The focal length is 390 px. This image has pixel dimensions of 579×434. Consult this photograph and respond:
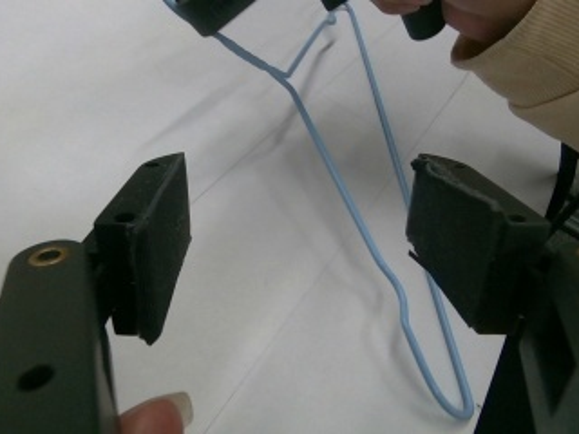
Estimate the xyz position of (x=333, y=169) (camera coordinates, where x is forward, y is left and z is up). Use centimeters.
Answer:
(28.7, -3.2, 3.5)

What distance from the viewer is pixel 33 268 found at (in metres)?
0.070

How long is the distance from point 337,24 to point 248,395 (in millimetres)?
359

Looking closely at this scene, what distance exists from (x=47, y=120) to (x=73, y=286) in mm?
251

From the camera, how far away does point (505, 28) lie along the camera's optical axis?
0.213 meters

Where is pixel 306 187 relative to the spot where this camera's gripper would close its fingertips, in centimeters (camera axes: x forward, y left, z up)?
(16.6, -1.1, 1.6)

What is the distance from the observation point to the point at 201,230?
0.786 feet

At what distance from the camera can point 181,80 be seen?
313 millimetres

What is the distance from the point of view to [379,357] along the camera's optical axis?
215mm

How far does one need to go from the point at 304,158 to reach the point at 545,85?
150 mm

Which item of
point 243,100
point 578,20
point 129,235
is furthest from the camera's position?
point 243,100

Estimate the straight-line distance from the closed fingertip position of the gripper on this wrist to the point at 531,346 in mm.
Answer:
63

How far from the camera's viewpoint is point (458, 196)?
92 millimetres

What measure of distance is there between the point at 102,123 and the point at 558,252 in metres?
0.279

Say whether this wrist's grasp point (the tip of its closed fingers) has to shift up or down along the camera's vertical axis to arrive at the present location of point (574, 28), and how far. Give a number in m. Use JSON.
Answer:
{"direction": "up", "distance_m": 0.088}

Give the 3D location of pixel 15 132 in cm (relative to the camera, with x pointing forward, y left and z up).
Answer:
(25.4, 18.4, 5.6)

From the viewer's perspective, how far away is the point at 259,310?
0.218 m

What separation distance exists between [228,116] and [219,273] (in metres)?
0.133

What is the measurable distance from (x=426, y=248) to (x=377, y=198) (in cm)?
17.8

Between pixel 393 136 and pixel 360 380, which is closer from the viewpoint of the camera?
pixel 360 380

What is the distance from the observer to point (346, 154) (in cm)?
29.9

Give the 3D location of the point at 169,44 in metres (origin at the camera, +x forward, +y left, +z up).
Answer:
(0.337, 0.105, 0.151)

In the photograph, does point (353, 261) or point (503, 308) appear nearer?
point (503, 308)

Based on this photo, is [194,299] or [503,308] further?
[194,299]

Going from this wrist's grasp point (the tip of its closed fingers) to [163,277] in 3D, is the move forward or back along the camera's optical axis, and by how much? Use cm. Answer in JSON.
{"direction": "back", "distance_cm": 2.1}

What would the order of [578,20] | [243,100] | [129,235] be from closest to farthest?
1. [129,235]
2. [578,20]
3. [243,100]

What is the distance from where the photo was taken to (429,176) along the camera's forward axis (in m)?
0.102
